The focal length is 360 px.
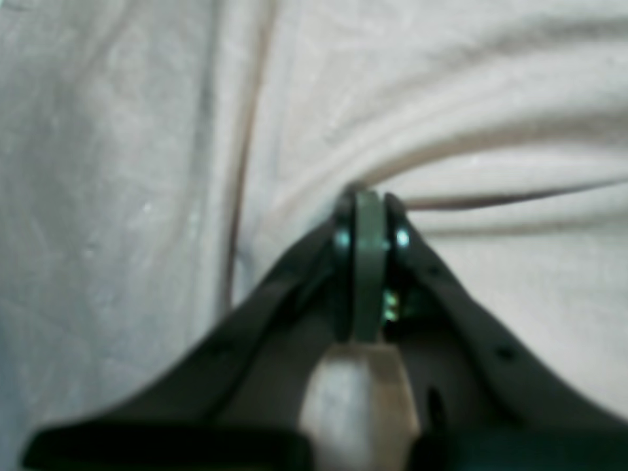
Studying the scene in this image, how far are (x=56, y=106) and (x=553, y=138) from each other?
0.172m

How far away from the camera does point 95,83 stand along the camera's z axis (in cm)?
13.6

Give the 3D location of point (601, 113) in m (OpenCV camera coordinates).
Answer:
(0.092, -0.039, 0.102)

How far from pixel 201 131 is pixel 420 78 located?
75 millimetres

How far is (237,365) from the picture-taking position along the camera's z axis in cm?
6.3

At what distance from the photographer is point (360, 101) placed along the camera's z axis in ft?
0.379

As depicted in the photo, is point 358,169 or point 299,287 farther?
point 358,169

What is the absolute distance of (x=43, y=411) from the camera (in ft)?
0.444

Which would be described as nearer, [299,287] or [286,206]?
[299,287]

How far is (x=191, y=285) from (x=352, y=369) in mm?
60

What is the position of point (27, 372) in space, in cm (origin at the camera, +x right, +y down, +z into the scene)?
(-9.9, 4.8, 13.6)

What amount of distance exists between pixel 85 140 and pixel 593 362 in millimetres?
186

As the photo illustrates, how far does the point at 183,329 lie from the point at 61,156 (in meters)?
0.075

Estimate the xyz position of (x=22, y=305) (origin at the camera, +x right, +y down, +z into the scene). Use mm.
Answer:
(-101, 24, 137)

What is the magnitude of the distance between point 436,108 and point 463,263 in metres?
0.052

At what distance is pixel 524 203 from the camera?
10.8cm

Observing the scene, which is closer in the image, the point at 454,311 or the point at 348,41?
the point at 454,311

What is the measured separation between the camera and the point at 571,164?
0.104 metres

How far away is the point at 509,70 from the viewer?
10.8 centimetres

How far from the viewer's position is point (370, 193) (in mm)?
113

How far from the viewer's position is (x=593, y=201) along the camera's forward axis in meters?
0.102
